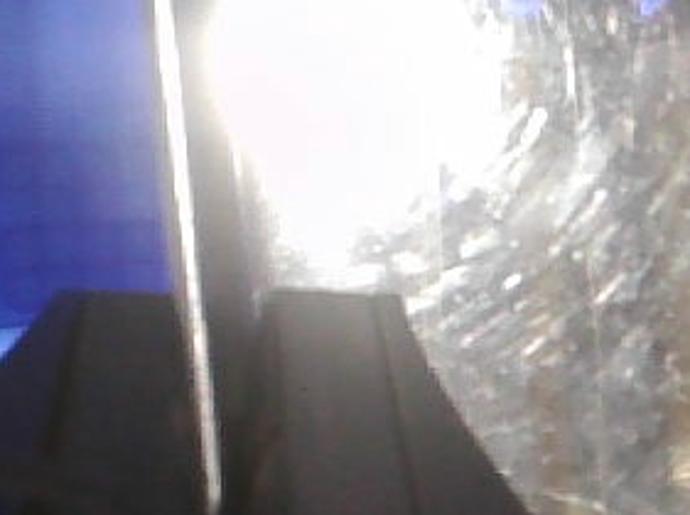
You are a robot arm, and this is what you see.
From pixel column 327, row 476 to the silver tray at column 597, row 248 it is 10.0 centimeters.
Pixel column 345, row 391 sits 10.1 centimeters from the camera.
Straight-line distance, pixel column 600, row 57 to pixel column 482, row 506: 10.7 centimeters.
Between the silver tray at column 597, row 248 and pixel column 136, row 467, the one more in the foreground is pixel column 136, row 467.
The distance between the lens and pixel column 600, row 57 is 18.2 centimeters.
Looking through the camera, pixel column 403, row 192 is about 17.0 centimeters away.
